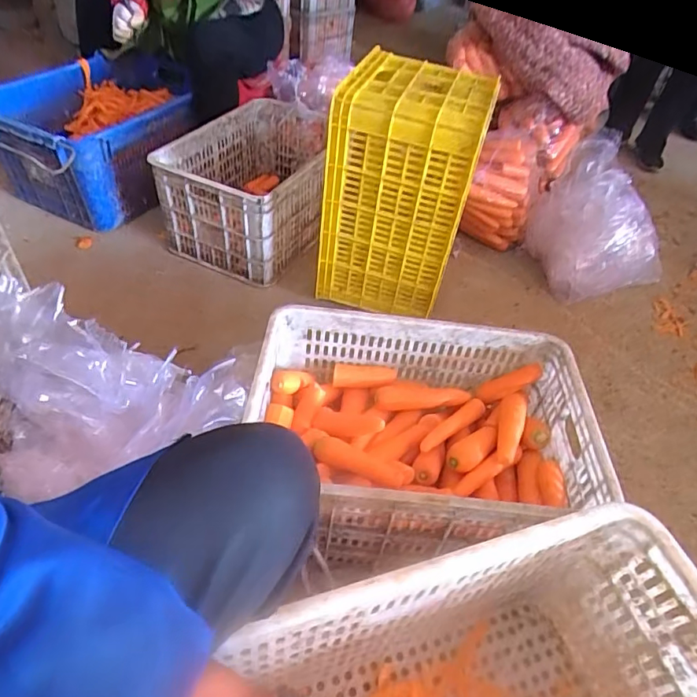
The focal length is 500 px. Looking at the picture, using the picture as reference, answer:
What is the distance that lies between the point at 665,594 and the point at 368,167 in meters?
0.858

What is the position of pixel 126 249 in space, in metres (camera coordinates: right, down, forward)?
(-0.652, -0.290, 1.475)

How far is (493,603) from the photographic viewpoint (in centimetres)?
81.0

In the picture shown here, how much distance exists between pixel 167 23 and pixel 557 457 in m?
1.776

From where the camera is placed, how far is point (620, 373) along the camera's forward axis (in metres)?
1.284

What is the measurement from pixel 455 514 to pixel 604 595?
24.0 centimetres

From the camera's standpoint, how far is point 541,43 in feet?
4.817

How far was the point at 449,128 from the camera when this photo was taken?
959mm

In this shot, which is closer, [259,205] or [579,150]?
[259,205]

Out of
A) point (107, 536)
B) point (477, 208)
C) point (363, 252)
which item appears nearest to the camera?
point (107, 536)

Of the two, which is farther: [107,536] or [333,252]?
[333,252]

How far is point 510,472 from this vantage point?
891mm

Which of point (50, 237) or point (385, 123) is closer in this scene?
point (385, 123)

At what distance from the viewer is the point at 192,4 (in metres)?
1.752

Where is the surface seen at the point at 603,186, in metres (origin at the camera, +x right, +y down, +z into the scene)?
(0.683, -0.435, 1.346)

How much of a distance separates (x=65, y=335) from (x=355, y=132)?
652 millimetres

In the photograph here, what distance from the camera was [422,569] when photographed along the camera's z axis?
53.7cm

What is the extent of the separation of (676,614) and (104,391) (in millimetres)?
773

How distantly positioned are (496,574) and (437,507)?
10.4 cm

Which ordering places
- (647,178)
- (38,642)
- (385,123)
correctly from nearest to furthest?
(38,642), (385,123), (647,178)

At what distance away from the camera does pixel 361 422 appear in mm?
809

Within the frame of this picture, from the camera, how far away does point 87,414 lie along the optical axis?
74.0cm

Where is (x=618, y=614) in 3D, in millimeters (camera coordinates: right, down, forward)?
(361, 355, 672)
